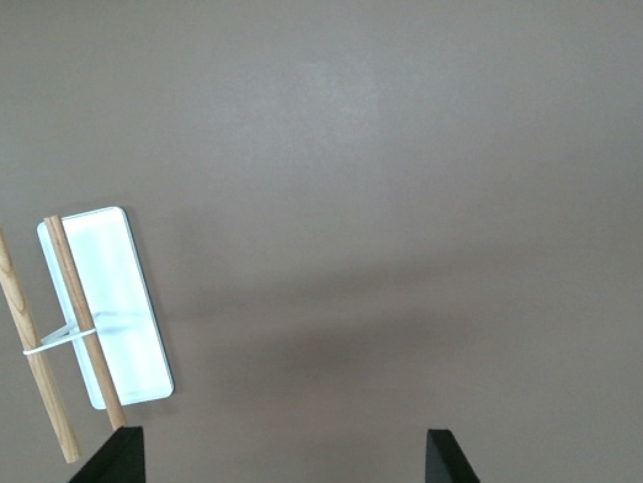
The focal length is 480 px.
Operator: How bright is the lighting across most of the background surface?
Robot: Rather dim
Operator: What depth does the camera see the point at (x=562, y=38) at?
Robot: 0.515m.
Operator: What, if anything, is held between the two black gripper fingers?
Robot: Nothing is held between the gripper fingers.
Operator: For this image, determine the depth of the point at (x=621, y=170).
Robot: 0.533m.
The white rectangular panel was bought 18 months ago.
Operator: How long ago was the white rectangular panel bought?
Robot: 18 months ago
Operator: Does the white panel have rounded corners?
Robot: Yes, the white panel's corners are rounded.
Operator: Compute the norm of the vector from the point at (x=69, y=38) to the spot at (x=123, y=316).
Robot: 0.320m.
